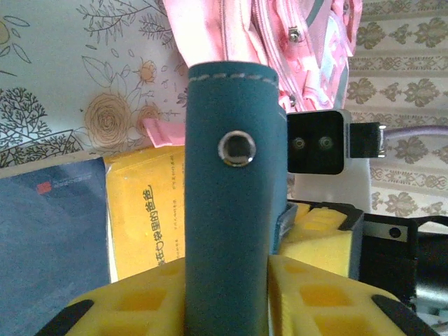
Query: So how far is the teal leather pouch at column 235, row 203 from the spot at column 327, row 226, in mm? A rough figure will do. Number only.
Result: 84
Query: Which would the camera see as farther away: the spot at column 255, row 296 or the spot at column 399, row 115?
Result: spot at column 399, row 115
Query: The teal leather pouch at column 235, row 203 — depth, in mm? A rough figure will do. Number only.
Result: 52
Query: If I'm looking through this camera, how far away is the spot at column 406, row 19, in mm? A rough figure will do. Number only.
Result: 665
Query: Which is nearer to us in this shot, the spot at column 301, row 89 or the spot at column 148, row 134?
Result: spot at column 148, row 134
Query: Calculate the distance from the spot at column 399, row 115 to the spot at column 148, row 134. Report lengths in mm. A rough figure will do. Number only.
Result: 687
Query: The spot at column 327, row 226 — depth, in mm? A rough figure will do. Number only.
Result: 121
Query: Give an estimate of the distance between the spot at column 296, row 39 and the spot at column 406, row 19. Report lengths in mm. A rough figure will do. Number only.
Result: 601
